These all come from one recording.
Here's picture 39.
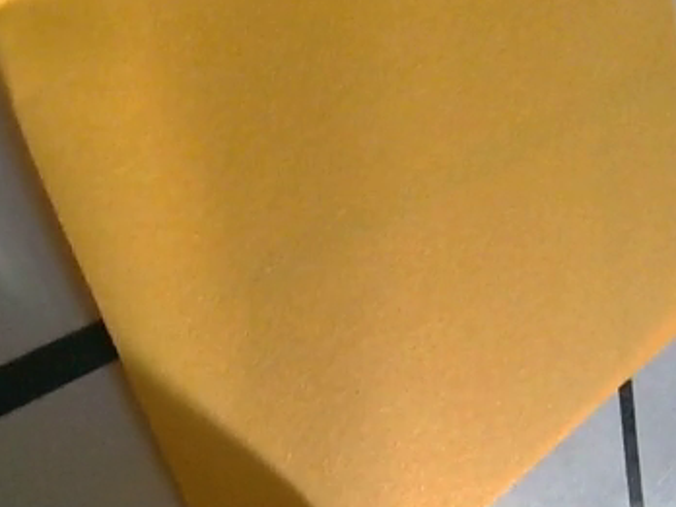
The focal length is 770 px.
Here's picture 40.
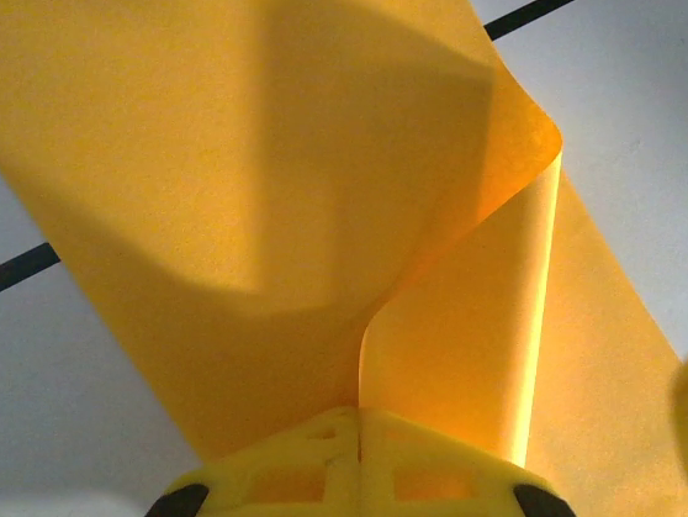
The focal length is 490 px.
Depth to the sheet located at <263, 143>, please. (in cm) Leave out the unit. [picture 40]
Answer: 9.3
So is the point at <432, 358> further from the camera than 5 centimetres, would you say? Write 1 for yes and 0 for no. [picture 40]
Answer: 1
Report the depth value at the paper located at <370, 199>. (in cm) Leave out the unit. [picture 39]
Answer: 8.4
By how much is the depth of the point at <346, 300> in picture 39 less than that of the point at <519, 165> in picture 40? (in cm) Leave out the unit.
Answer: 2.5
